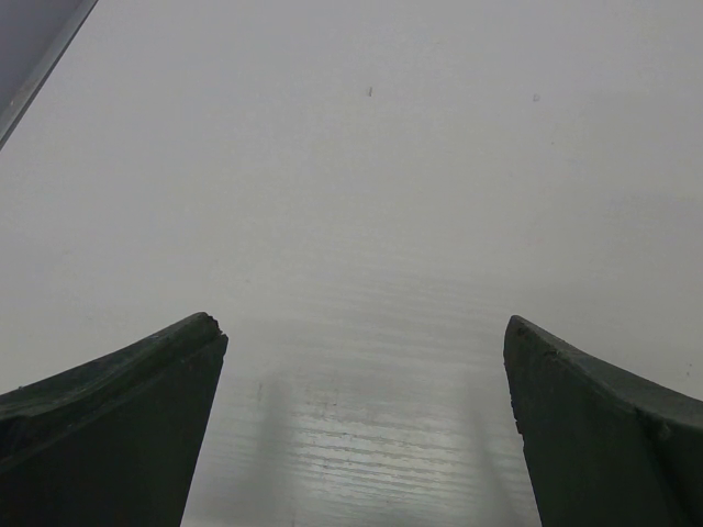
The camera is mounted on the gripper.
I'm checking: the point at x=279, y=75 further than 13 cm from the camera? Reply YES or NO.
YES
